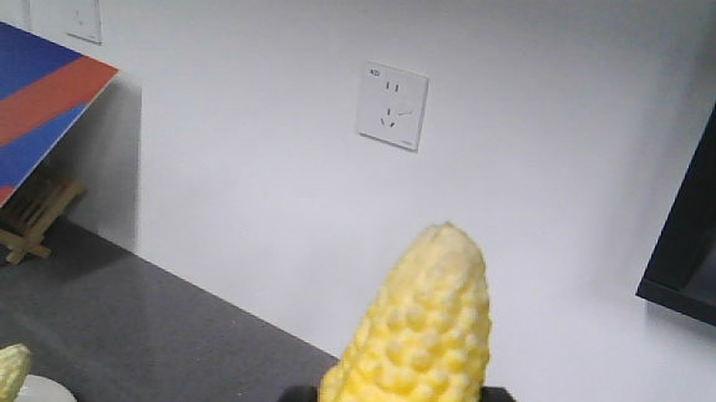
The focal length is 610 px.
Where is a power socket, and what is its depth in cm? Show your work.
Position in the image: (391, 107)
Endpoints: (384, 140), (396, 69)
Apparent size = sqrt((396 - 384)^2 + (140 - 69)^2) = 72 px
Physical size: about 8.6 cm
Distance = focal length * physical size / apparent size = 610 * 8.6 / 72 = 72.9 cm
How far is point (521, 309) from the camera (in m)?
0.763
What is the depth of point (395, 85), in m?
0.734
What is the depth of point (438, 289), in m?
0.104
